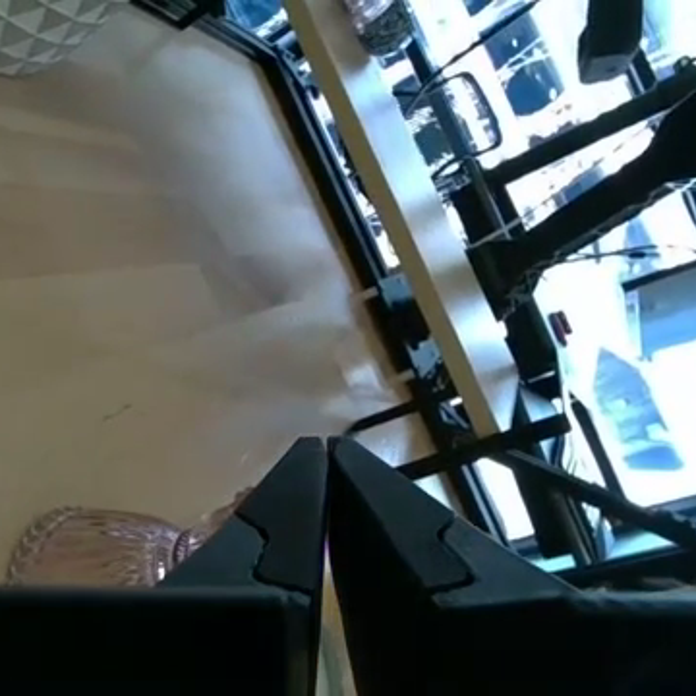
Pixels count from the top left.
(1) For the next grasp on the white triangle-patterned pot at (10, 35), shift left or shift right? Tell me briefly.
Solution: Left for the white triangle-patterned pot.
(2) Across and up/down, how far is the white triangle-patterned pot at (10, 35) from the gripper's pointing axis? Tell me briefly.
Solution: Go 13.2cm to the left and 9.7cm up.
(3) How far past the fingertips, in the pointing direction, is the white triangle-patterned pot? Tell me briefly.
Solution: That'd be 23.5cm.
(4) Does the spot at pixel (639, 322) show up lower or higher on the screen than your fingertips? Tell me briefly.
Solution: The spot at pixel (639, 322) is higher in the photo.
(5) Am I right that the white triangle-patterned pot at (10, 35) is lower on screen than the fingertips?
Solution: No.
